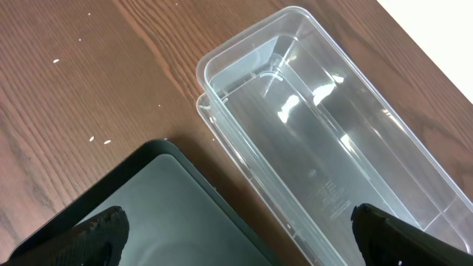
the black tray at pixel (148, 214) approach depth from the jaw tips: 13.1 cm
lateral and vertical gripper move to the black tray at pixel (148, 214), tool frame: left by 10.1 cm, then down by 12.9 cm
